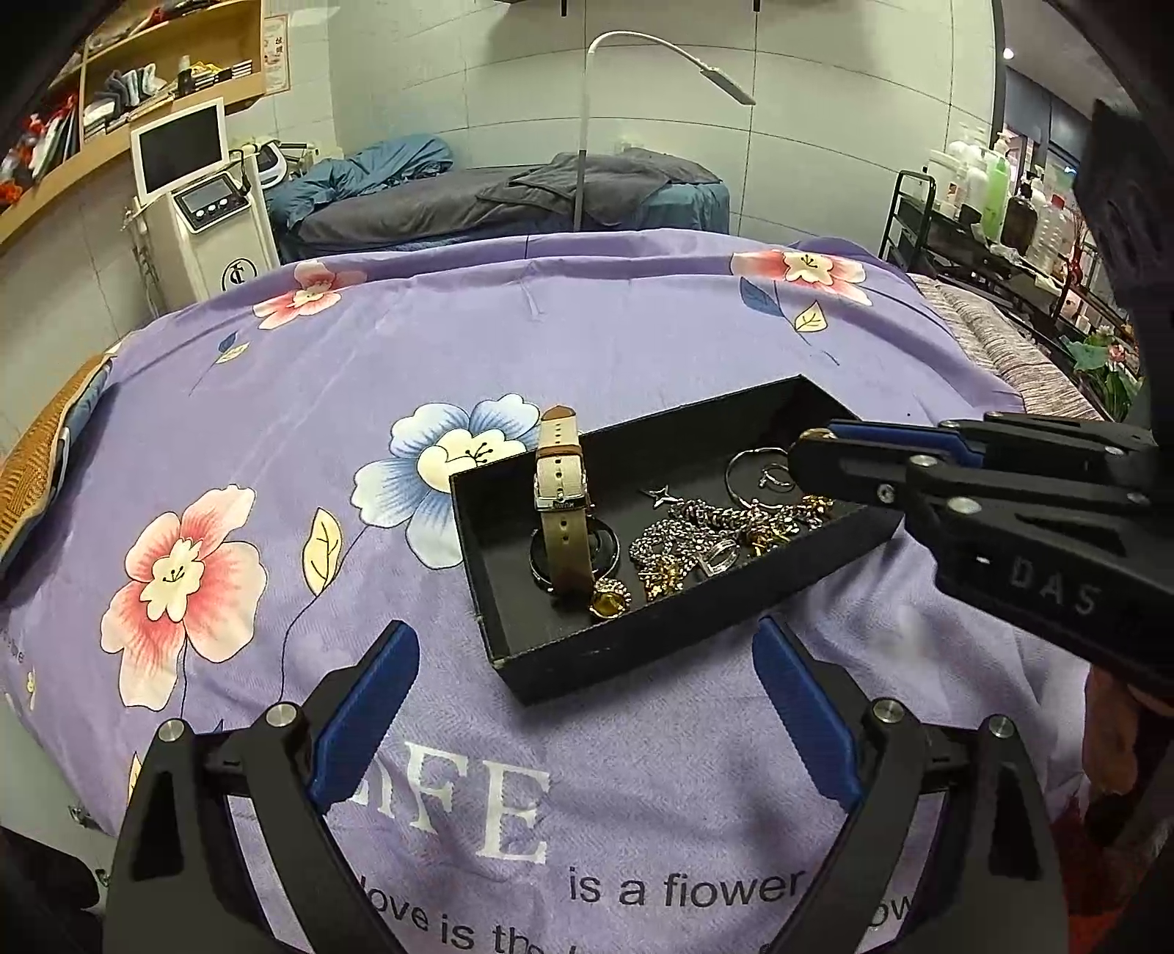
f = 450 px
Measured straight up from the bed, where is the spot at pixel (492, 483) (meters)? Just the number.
0.029
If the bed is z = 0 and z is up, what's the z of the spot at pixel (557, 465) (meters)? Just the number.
0.054
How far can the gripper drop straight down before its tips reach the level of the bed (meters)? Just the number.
0.048
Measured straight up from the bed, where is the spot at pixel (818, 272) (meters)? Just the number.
0.022
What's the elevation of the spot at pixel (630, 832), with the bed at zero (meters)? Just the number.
0.000
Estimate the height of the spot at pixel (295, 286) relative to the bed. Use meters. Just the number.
0.036
